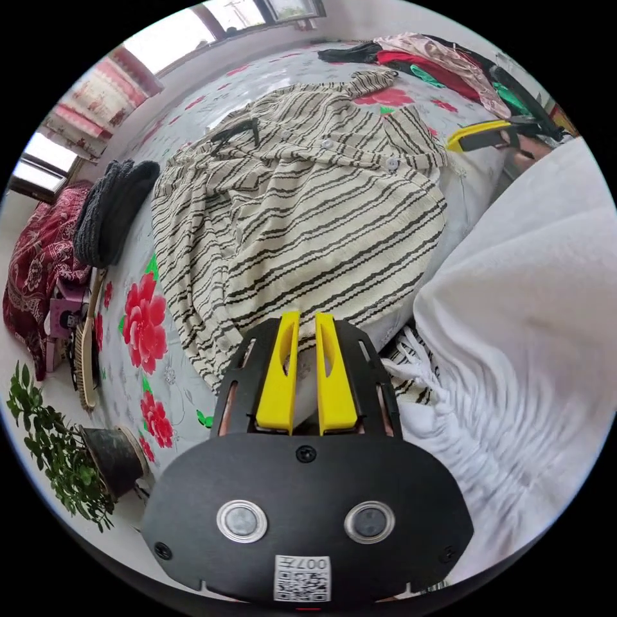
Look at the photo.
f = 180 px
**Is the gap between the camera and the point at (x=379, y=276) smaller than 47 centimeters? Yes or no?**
Yes.

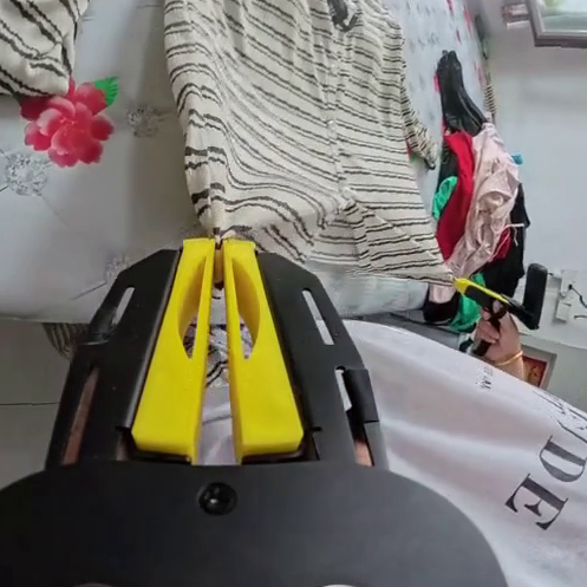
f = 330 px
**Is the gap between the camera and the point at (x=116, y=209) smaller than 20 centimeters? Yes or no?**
No.

